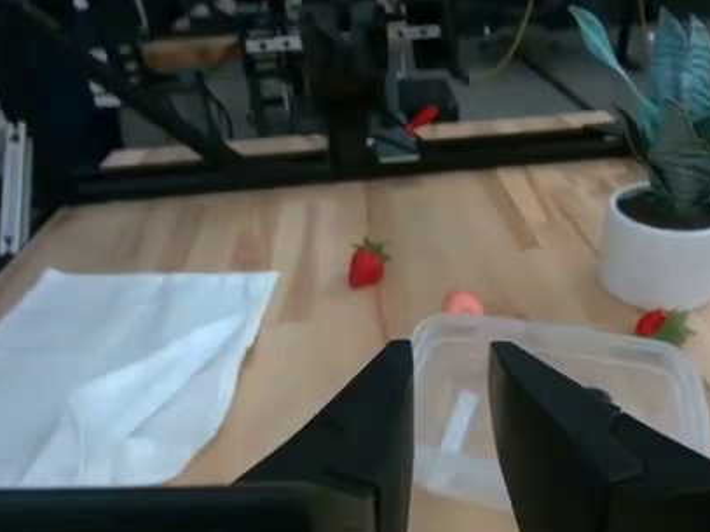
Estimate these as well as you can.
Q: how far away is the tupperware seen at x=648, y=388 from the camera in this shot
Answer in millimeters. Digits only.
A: 337
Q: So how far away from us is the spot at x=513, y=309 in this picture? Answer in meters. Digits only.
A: 0.47
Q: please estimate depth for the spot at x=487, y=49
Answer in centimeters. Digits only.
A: 478
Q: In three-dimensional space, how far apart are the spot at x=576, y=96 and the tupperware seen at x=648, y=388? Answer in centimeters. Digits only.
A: 362
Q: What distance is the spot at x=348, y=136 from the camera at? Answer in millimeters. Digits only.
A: 706
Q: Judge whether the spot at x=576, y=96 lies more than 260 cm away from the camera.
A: yes
